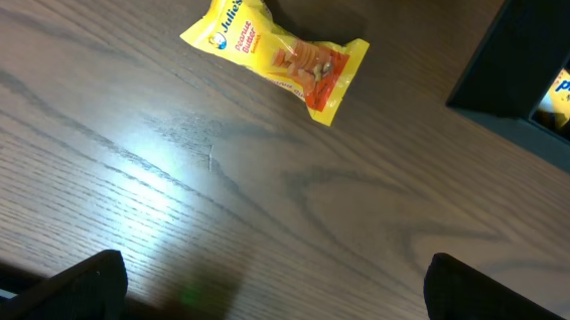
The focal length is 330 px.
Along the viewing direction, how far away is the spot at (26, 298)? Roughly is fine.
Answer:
6 cm
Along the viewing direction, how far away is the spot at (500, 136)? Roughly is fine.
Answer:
29 cm
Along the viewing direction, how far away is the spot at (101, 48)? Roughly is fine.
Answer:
23 cm
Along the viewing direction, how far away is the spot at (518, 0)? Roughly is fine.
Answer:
25 cm
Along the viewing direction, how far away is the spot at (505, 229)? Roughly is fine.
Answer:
31 cm
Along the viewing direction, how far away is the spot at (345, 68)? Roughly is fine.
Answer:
23 cm
